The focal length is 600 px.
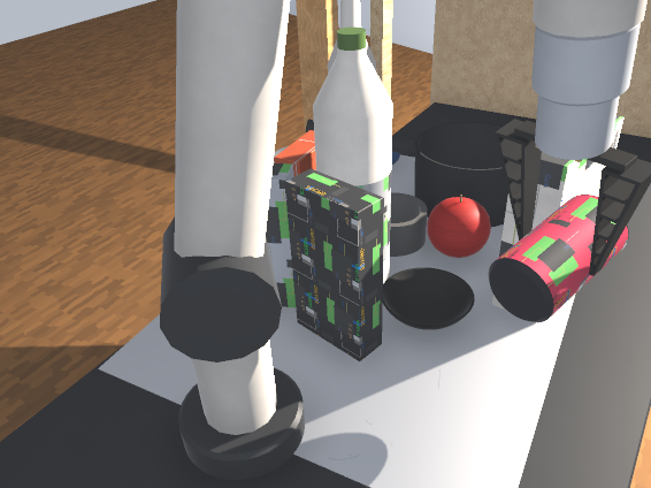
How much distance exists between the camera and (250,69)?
363 millimetres

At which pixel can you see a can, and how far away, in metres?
(550,261), 0.499 metres

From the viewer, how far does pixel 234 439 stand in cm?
53.1

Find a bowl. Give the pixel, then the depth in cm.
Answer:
(427, 297), 73.5 cm

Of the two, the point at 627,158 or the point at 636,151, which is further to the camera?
the point at 636,151

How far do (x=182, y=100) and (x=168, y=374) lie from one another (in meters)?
0.364

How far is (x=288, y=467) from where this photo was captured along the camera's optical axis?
0.545 m

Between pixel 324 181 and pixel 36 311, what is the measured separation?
1.613m

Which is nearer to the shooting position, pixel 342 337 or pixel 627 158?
pixel 627 158

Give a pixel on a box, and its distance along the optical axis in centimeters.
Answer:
(337, 260), 60.1 centimeters

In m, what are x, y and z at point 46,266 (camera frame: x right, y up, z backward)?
(-0.990, -0.080, -2.104)

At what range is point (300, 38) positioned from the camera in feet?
6.795

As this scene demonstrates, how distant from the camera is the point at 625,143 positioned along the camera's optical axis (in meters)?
1.085

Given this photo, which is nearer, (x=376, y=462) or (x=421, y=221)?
(x=376, y=462)

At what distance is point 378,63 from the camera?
200.9 centimetres

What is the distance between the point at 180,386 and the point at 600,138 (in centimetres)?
46.6

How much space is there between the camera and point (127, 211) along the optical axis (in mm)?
2411

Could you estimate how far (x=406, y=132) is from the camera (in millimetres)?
1167

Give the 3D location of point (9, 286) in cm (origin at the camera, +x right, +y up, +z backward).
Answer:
(-107.5, -14.3, -201.5)

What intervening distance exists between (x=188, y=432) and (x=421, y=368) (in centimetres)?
25.3
